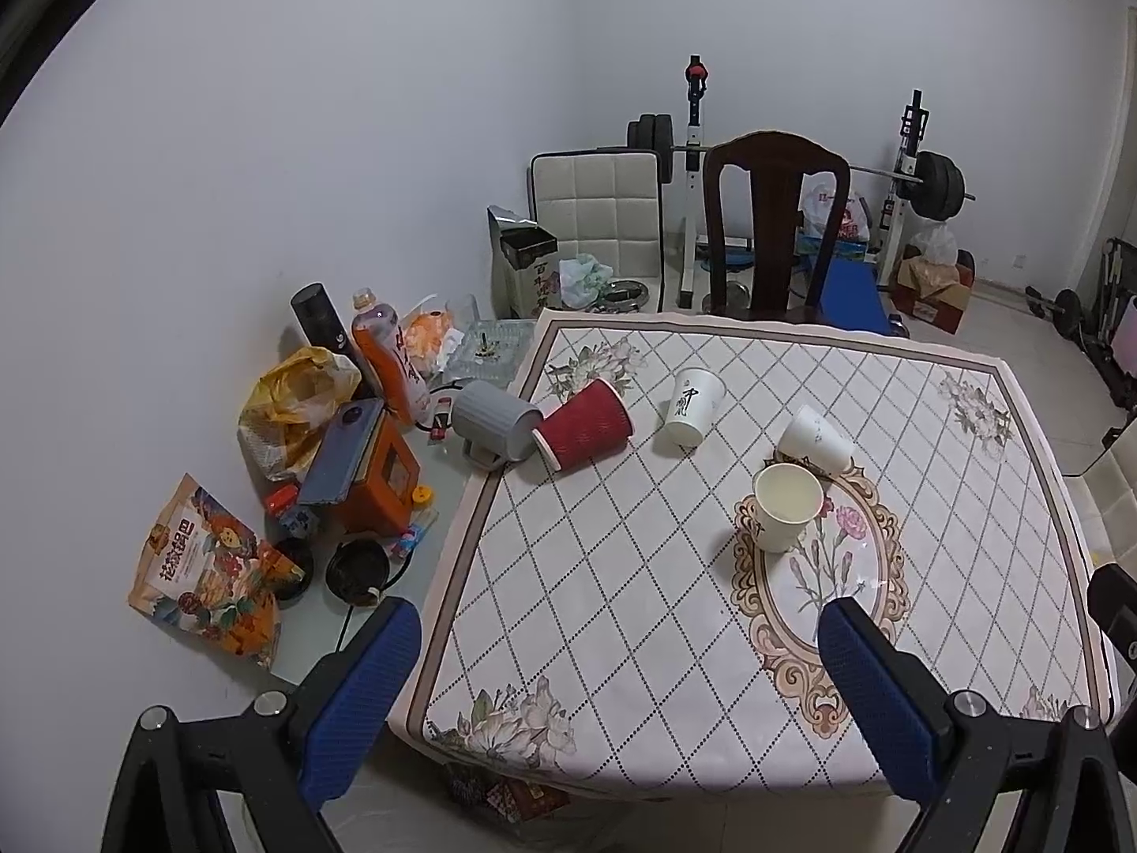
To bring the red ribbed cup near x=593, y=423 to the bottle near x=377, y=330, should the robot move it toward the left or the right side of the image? left
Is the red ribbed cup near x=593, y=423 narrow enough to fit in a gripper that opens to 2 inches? no
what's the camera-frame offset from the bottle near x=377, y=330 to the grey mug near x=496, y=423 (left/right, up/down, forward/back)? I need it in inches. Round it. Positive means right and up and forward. +6, -5, +1
